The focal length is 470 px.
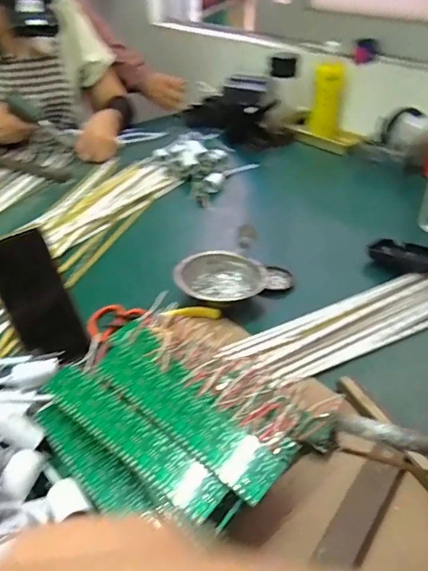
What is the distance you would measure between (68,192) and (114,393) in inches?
25.07

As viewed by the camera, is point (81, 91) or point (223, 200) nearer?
point (223, 200)

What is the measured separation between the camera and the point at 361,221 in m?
1.042

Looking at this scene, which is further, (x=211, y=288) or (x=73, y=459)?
(x=211, y=288)

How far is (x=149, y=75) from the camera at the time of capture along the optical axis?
1.318m

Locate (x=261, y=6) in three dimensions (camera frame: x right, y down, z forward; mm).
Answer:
(126, -748, 1294)

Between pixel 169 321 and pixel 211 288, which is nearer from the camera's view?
pixel 169 321

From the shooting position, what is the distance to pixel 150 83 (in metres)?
1.330

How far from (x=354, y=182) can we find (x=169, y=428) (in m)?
0.790

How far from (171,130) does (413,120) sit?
56.1 cm

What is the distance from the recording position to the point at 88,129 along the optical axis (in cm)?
103.4

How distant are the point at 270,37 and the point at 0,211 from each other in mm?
843

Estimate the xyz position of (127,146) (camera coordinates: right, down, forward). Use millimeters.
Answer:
(-207, -332, 1131)

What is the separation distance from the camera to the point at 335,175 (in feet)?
3.365

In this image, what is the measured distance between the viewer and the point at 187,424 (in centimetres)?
38.0

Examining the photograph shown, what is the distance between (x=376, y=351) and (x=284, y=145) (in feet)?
2.237

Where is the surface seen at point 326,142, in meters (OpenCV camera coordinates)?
(0.252, -0.319, 1.066)

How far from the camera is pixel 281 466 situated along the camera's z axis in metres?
0.342

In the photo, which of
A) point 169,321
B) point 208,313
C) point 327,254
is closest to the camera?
point 169,321

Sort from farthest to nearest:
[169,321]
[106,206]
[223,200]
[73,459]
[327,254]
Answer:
[327,254] > [223,200] > [106,206] > [169,321] > [73,459]

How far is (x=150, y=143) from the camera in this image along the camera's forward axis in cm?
116.7

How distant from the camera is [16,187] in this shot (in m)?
0.931

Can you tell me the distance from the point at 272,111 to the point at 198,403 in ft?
2.877
